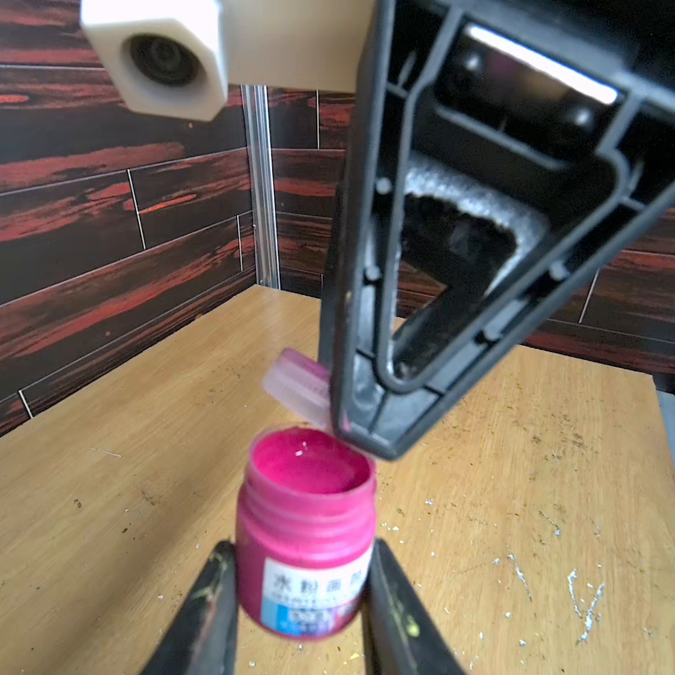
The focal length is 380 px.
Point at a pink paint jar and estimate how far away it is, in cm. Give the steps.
Position in the image: (304, 516)
Endpoints: (236, 525), (373, 541)
Apparent size = sqrt((373 - 236)**2 + (541 - 525)**2) = 138 px
Physical size ~ 2.8 cm
Depth = focal length * physical size / apparent size = 380 * 2.8 / 138 = 7.7 cm
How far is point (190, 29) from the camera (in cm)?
9.3
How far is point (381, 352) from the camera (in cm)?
7.9
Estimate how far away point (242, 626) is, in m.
0.29
